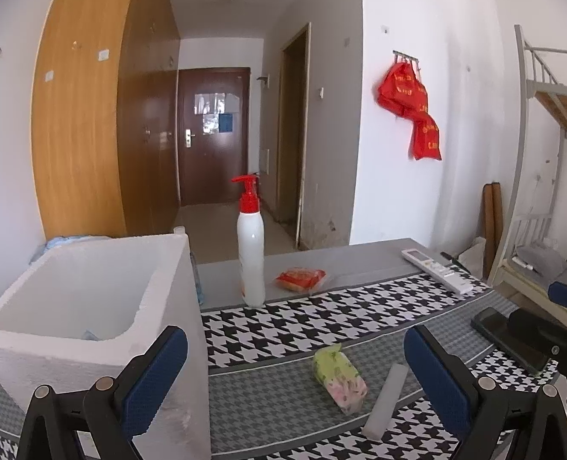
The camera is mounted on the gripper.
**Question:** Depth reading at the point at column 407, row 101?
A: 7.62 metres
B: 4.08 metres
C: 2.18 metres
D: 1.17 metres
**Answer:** D

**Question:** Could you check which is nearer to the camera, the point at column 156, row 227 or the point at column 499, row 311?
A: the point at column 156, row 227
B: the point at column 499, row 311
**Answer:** B

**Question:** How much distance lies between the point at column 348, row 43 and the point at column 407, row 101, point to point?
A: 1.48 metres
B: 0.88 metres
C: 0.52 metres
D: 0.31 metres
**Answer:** C

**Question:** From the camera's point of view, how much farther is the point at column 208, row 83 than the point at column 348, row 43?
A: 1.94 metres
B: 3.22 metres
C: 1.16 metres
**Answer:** A

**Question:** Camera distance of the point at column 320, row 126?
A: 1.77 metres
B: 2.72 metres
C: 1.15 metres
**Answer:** A

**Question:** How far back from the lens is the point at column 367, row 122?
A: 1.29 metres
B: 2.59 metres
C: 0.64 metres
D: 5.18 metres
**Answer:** A

